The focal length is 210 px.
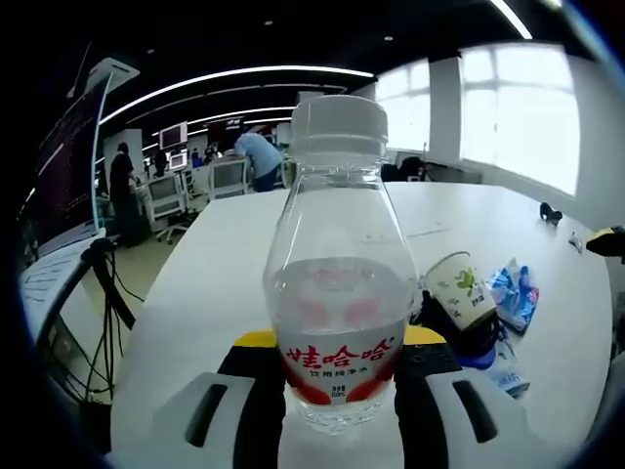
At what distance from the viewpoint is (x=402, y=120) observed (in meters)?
3.26

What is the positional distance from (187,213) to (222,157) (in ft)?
3.65

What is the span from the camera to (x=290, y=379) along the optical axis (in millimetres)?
77

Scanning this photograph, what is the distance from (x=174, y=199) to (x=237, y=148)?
103.9 cm

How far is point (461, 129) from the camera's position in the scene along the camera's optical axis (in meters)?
2.14

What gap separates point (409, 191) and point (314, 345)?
943mm

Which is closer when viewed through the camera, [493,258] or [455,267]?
[455,267]

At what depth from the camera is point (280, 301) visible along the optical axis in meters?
0.06

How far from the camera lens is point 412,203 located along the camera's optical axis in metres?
0.70

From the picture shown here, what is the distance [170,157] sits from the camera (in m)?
2.25

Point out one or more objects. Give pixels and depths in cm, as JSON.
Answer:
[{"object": "white table", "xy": [195, 293], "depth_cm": 27.6}]

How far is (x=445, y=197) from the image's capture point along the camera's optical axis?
81.8cm

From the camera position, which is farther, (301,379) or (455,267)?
(455,267)

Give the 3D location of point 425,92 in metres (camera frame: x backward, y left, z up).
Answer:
(-2.537, -1.531, 2.473)

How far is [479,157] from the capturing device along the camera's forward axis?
6.711 ft

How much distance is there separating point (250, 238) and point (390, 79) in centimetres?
445.7

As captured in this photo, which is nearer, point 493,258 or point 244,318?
point 244,318

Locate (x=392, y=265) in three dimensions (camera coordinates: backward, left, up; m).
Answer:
(-0.066, -0.019, -0.008)
